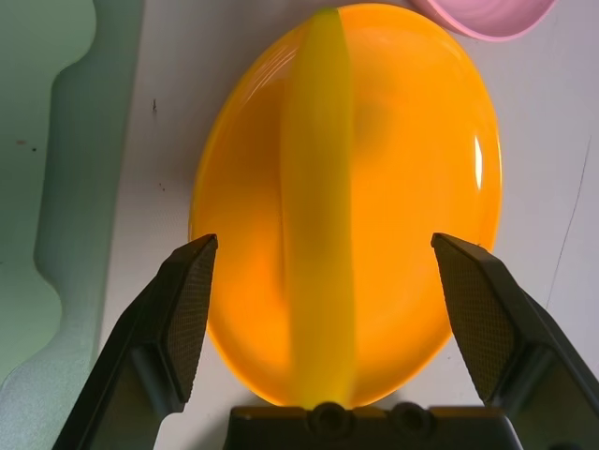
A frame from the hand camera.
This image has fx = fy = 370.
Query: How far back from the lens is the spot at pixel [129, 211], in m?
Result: 0.136 meters.
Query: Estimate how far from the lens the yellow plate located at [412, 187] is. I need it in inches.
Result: 7.8 inches.
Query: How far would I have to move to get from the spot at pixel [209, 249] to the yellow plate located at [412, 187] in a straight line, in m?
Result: 0.127 meters.
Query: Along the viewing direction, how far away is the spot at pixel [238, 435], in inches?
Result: 2.4 inches.
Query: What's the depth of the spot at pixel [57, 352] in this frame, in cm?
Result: 13.4 centimeters.
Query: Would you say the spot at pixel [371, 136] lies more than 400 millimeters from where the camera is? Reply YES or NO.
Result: NO.
